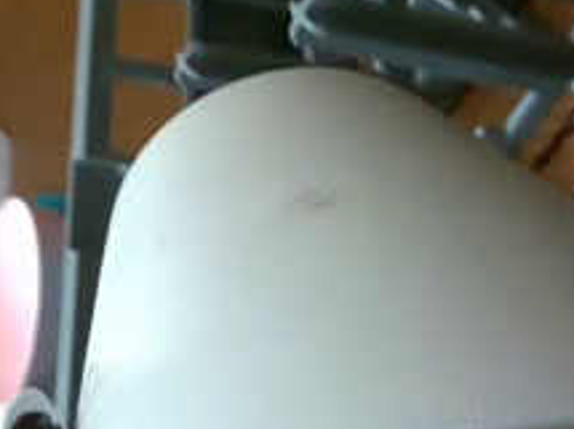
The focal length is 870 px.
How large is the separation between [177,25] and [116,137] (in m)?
0.048

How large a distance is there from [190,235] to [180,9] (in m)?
0.215

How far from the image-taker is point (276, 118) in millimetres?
122

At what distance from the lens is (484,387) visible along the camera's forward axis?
69 mm

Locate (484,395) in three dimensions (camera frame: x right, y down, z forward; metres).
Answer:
(0.013, 0.013, 0.068)

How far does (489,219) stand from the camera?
0.092m

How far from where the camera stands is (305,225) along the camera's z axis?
3.70 inches

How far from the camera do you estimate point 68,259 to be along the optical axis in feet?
0.899

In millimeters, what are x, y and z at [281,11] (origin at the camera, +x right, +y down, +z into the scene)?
(-2, -74, 321)

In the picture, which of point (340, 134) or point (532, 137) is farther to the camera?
point (532, 137)

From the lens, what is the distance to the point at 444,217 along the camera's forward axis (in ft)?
0.301

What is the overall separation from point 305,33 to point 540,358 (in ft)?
0.427

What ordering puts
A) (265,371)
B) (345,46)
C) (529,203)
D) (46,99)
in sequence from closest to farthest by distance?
(265,371)
(529,203)
(345,46)
(46,99)

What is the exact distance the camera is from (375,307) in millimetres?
79

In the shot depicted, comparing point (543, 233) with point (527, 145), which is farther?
point (527, 145)

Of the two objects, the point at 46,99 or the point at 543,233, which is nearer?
the point at 543,233

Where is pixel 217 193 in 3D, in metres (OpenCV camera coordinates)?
(-0.009, -0.003, 0.108)

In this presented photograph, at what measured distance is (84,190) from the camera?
27.4cm

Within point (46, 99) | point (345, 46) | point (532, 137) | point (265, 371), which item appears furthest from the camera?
point (46, 99)

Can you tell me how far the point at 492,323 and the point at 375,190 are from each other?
26mm

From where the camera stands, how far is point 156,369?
8.4cm

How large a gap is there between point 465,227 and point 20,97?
0.612 m
